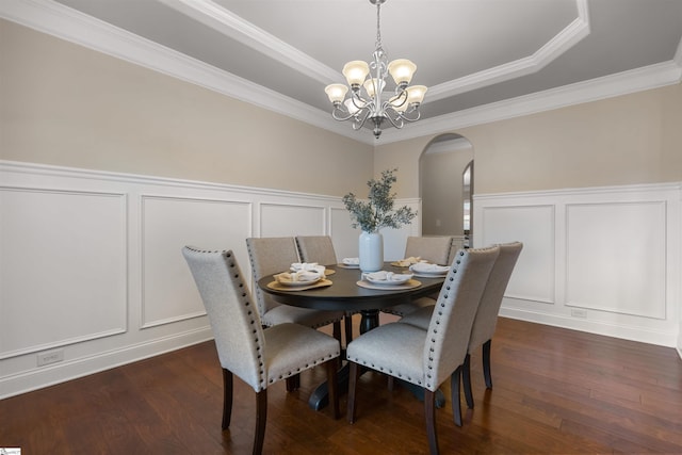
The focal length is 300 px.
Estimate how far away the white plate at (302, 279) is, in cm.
157.1
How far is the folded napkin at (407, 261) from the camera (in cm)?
236.5
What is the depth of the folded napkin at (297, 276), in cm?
161.7
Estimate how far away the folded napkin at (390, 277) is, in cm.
160.0
